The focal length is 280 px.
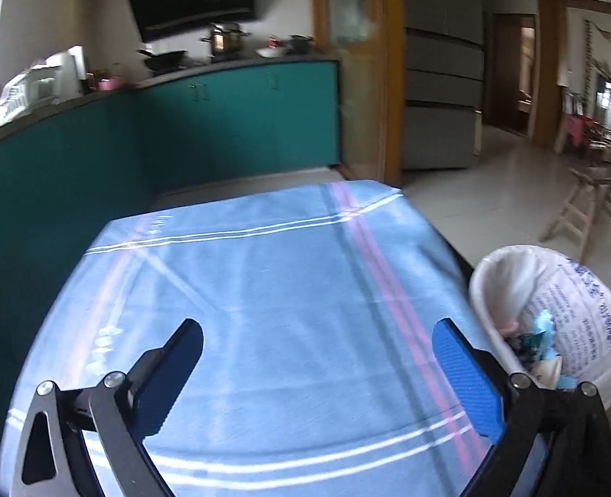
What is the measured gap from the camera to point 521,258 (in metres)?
0.337

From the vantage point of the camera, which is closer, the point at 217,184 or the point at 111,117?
the point at 111,117

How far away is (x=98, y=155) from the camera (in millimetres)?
964

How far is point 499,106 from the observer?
3.365 m

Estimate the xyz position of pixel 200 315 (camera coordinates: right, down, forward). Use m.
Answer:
(-0.109, 0.070, 0.274)

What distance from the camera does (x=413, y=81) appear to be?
1.423 m

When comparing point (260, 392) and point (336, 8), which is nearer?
point (260, 392)

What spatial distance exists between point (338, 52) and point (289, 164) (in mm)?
811

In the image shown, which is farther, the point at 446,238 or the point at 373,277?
the point at 446,238

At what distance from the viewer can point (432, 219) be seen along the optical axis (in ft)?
4.268

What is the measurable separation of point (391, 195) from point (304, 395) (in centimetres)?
30.4

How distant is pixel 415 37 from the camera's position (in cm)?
125.1

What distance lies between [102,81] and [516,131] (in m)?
5.125

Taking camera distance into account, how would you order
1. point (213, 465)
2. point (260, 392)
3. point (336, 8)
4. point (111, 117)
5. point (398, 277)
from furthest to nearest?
point (336, 8) → point (111, 117) → point (398, 277) → point (260, 392) → point (213, 465)

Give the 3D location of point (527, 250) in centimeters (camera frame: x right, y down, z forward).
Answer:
(33.6, 0.5, 33.2)

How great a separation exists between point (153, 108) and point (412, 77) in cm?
158.7

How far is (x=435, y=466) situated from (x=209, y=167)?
71.85 inches

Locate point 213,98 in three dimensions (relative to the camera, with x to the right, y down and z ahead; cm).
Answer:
(-55.3, -88.1, 143.8)

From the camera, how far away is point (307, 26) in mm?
1658

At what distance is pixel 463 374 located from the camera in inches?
3.00

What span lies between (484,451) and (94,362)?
360mm

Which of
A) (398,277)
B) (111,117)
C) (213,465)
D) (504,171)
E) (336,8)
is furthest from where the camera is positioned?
(504,171)

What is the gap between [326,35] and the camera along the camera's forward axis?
5.078ft
